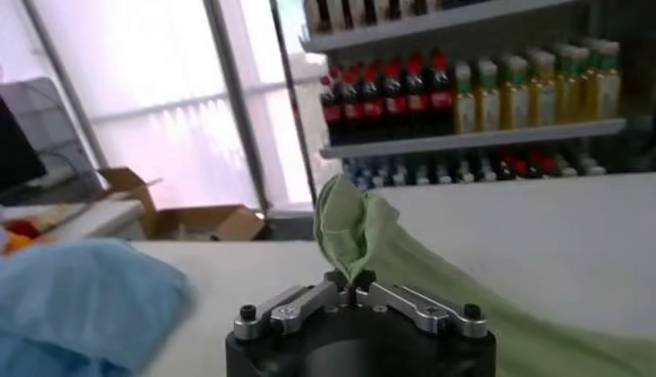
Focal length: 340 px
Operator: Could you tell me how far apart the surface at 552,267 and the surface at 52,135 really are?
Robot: around 216.6 cm
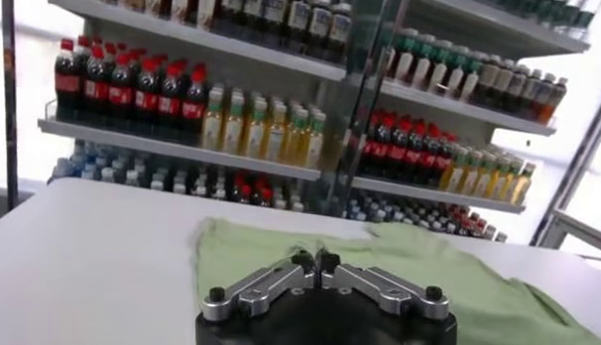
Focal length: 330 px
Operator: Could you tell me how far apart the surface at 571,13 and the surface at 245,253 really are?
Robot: around 138.0 cm
